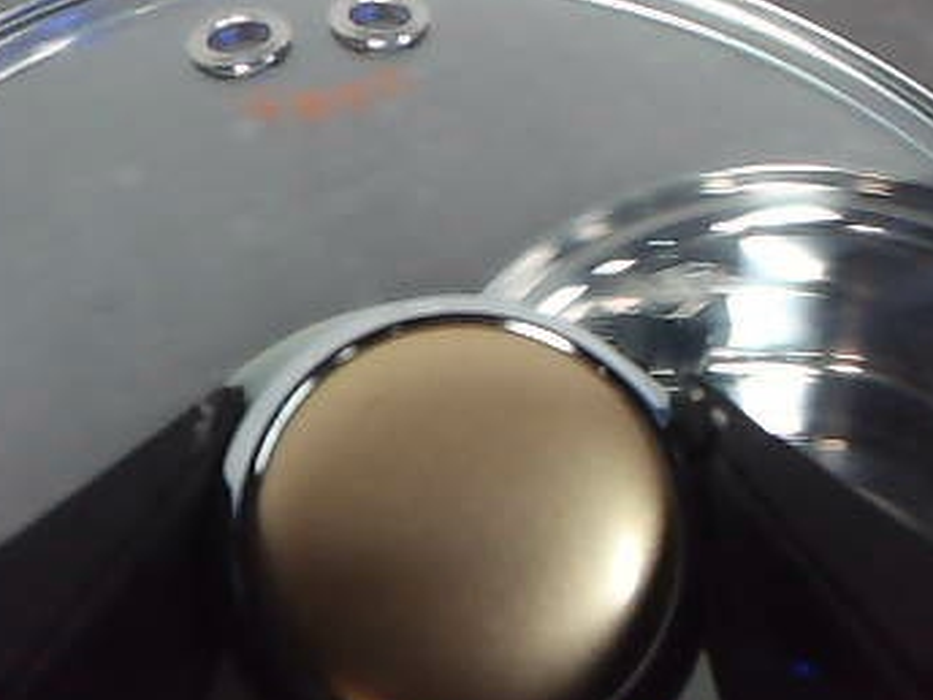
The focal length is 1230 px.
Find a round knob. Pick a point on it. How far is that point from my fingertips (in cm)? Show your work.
Where the fingertips would meet: at (459, 421), depth ≈ 13.3 cm
Round knob: at (467, 543), depth ≈ 10.4 cm
Ahead = object depth - fingertip depth = 10.4 - 13.3 = -2.9 cm
Right of the fingertips ≈ 0.1 cm
Down from the fingertips ≈ 0.5 cm
Total distance = √(ahead² + right² + down²) = √((-2.9)² + 0.1² + 0.5²) = 2.9 cm
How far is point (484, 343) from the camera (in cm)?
11.5
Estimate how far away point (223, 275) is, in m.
0.19
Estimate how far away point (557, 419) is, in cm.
11.1
